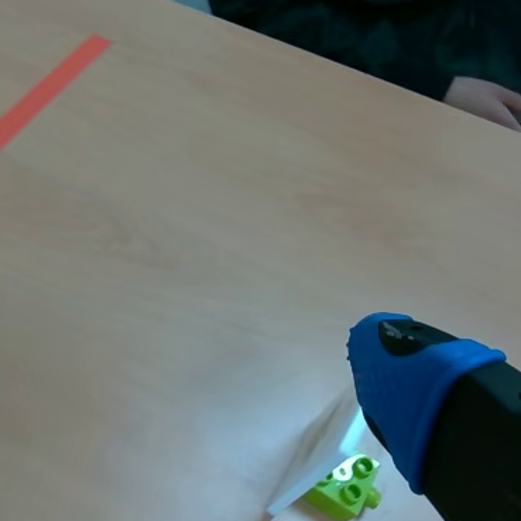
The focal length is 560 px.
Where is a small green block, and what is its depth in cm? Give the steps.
Position in the image: (345, 492)
Edges: (324, 513), (378, 468)
Span in the image = sqrt((378 - 324)^2 + (513 - 468)^2) = 70 px
Actual span ≈ 3.6 cm
Distance = focal length * actual span / span in the image = 560 * 3.6 / 70 = 28.8 cm
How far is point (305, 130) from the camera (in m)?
0.459
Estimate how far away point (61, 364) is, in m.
0.317
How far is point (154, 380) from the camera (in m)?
0.320
